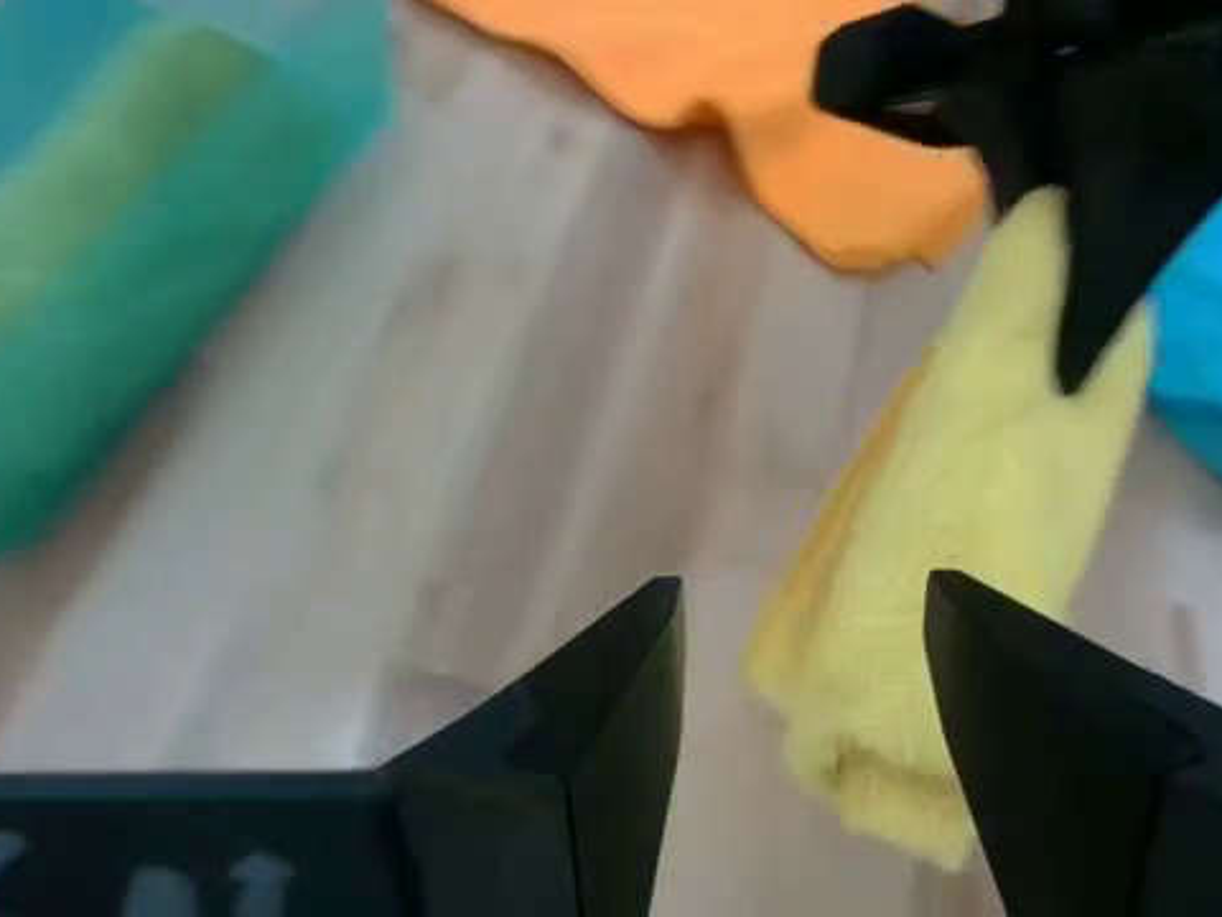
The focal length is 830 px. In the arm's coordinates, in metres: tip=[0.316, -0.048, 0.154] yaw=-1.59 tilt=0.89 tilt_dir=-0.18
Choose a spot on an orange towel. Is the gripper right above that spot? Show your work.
Orange towel: at (693, 62)
Going straight down, the gripper lands at: (658, 796)
Offset right in the image ≈ 0.001 m
Offset up in the image ≈ 0.323 m
Image right, in the arm's axes = (cos(yaw), sin(yaw)) = (cos(-1.59), sin(-1.59)) = (-0.019, -1.000)
Image up, in the arm's axes = (-sin(yaw), cos(yaw)) = (1.000, -0.019)
Move = offset right × image right + offset up × image up = 0.001 × (-0.019, -1.000) + 0.323 × (1.000, -0.019) = (0.323, -0.007) m
Target = tip + move = (0.316, -0.048) + (0.323, -0.007) = (0.639, -0.055) m
Length of the move = √(0.323² + (-0.007)²) = 0.323 m
Lined up (within 0.02 m)? 0.323 ≥ 0.02, so no
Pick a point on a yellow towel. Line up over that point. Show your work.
Yellow towel: at (976, 485)
Going straight down, the gripper lands at: (658, 796)
Offset right in the image ≈ 0.049 m
Offset up in the image ≈ 0.043 m
Image right, in the arm's axes = (cos(yaw), sin(yaw)) = (cos(-1.59), sin(-1.59)) = (-0.019, -1.000)
Image up, in the arm's axes = (-sin(yaw), cos(yaw)) = (1.000, -0.019)
Move = offset right × image right + offset up × image up = 0.049 × (-0.019, -1.000) + 0.043 × (1.000, -0.019) = (0.042, -0.050) m
Target = tip + move = (0.316, -0.048) + (0.042, -0.050) = (0.358, -0.098) m
Length of the move = √(0.042² + (-0.050)²) = 0.065 m
Lined up before the move (within 0.02 m)? 0.065 ≥ 0.02, so no
